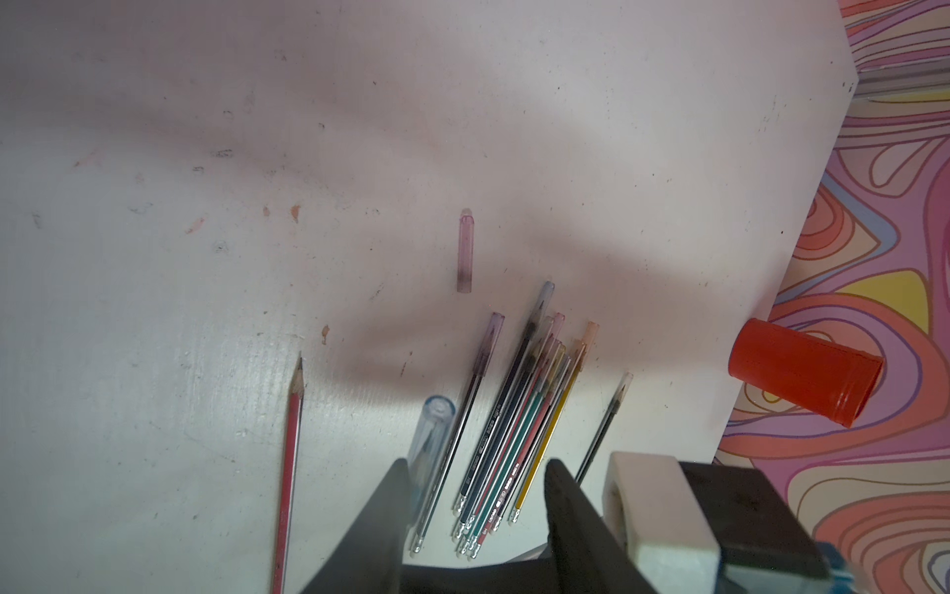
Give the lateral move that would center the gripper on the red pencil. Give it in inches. 4.0 in to the left
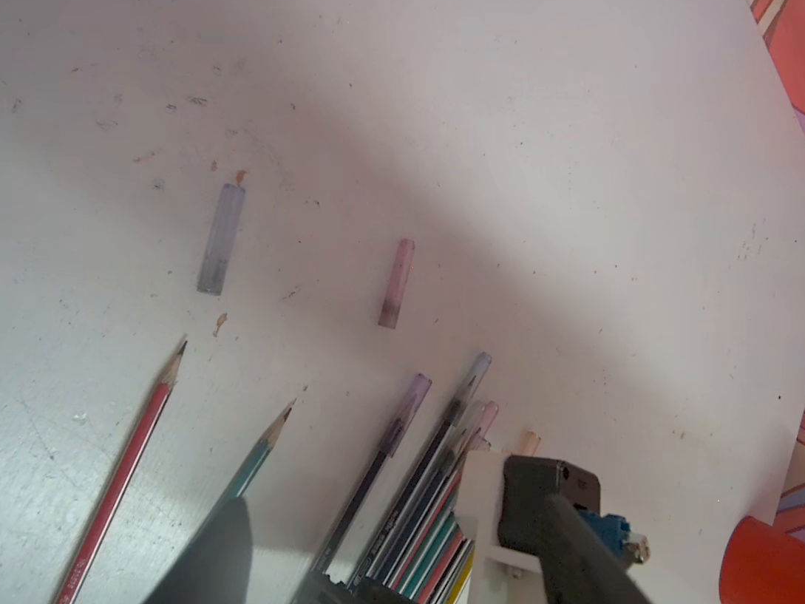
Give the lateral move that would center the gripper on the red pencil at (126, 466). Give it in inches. 4.4 in to the left
